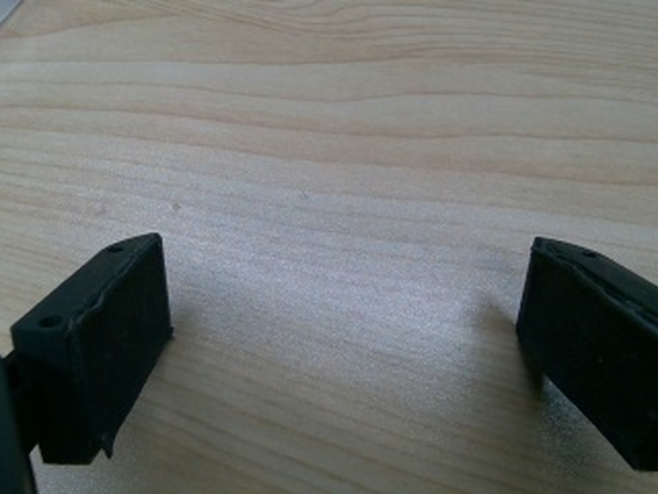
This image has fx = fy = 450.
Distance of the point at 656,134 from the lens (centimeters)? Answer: Relative to the camera, the point at 656,134 sits at a depth of 13.3 centimeters.
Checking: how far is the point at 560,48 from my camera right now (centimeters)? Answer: The estimated depth of the point at 560,48 from the camera is 14.9 centimeters.
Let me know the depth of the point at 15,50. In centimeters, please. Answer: Looking through the camera, the point at 15,50 is about 13.8 centimeters away.
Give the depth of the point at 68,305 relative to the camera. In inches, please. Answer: The distance from the camera to the point at 68,305 is 2.5 inches.
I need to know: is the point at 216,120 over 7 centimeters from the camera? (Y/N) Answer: Y
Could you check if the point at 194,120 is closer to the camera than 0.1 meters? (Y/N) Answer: N
